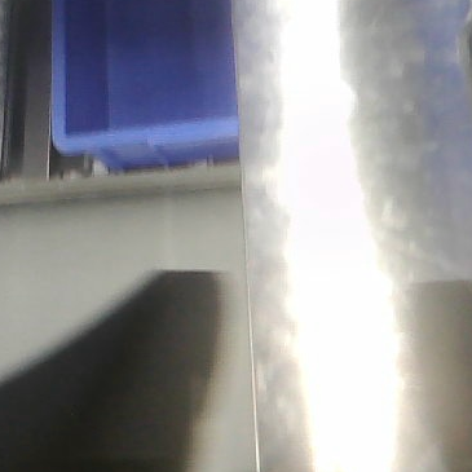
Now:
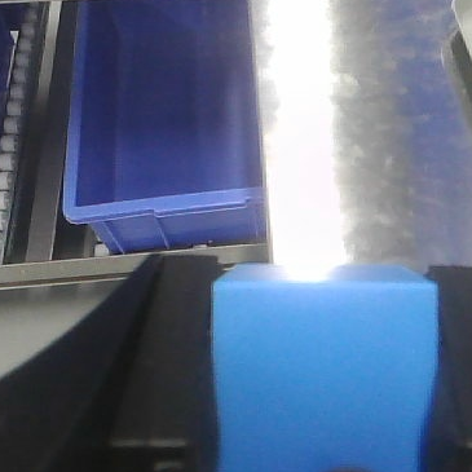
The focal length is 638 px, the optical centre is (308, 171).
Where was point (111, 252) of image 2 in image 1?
[110, 170]
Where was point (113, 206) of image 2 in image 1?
[105, 137]
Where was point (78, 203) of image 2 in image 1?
[68, 132]
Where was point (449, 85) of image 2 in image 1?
[463, 102]
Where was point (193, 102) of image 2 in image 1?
[188, 2]
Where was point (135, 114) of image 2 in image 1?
[126, 16]
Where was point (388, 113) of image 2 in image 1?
[390, 139]
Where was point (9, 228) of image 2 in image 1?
[3, 139]
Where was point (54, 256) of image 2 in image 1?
[52, 170]
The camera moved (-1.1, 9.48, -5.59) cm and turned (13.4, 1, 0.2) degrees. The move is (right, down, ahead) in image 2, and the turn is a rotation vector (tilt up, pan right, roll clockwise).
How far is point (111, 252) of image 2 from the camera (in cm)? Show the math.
Same point in image 1: (110, 170)
Lens distortion: small
Corrected for the turn = (110, 170) rotated by (-13.4, -1, -0.2) degrees = (92, 323)
Shift in y = 323 − 252 = 71 px
Pixels from centre = 323 − 171 = 152 px
Depth = (focal length × move down − pixels from centre × move ahead) / shift = (638 × 9.48 − 152 × (-5.59)) / 71 = (6048.24 − (-849.68)) / 71 = 6897.92 / 71 = 97.2 cm
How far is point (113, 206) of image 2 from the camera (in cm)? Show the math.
Same point in image 1: (105, 137)
Lens distortion: small
Corrected for the turn = (105, 137) rotated by (-13.4, -1, -0.2) degrees = (90, 289)
Shift in y = 289 − 206 = 83 px
Pixels from centre = 289 − 171 = 118 px
Depth = (focal length × move down − pixels from centre × move ahead) / shift = (638 × 9.48 − 118 × (-5.59)) / 83 = (6048.24 − (-659.62)) / 83 = 6707.86 / 83 = 80.8 cm
